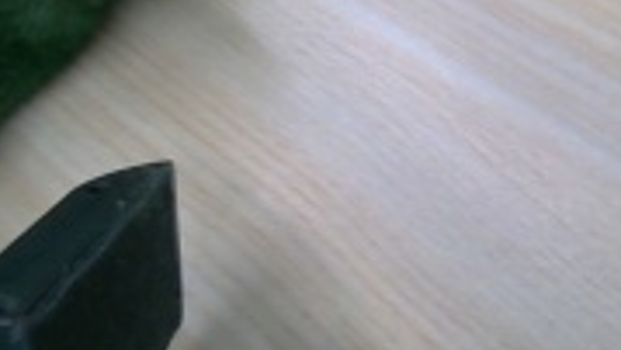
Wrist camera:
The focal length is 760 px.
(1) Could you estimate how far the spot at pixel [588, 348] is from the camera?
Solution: The camera is 102 mm from the spot at pixel [588, 348].
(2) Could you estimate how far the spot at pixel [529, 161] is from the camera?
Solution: The camera is 113 mm from the spot at pixel [529, 161].
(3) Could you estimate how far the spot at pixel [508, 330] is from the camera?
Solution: The camera is 104 mm from the spot at pixel [508, 330].
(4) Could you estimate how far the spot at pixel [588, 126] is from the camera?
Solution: The camera is 114 mm from the spot at pixel [588, 126].
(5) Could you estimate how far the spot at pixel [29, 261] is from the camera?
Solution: The camera is 71 mm from the spot at pixel [29, 261].
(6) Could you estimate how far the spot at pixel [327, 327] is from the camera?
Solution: The camera is 109 mm from the spot at pixel [327, 327].
